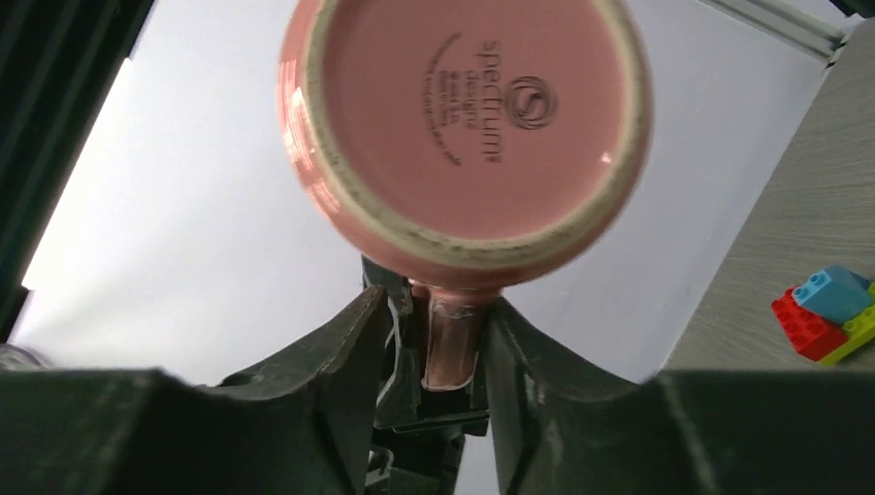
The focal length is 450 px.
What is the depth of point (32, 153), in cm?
63.0
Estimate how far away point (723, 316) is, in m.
0.55
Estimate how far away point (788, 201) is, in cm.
53.4
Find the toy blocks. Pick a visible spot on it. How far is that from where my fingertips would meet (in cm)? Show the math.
Where the fingertips would meet: pixel (430, 299), depth ≈ 14.9 cm
Toy blocks: pixel (830, 316), depth ≈ 36.7 cm
Forward = object depth − fingertip depth = 36.7 − 14.9 = 21.8 cm
Right of the fingertips ≈ 32.8 cm
Down from the fingertips ≈ 3.9 cm
Straight-line distance = √(forward² + right² + down²) = √(21.8² + 32.8² + 3.9²) = 39.6 cm
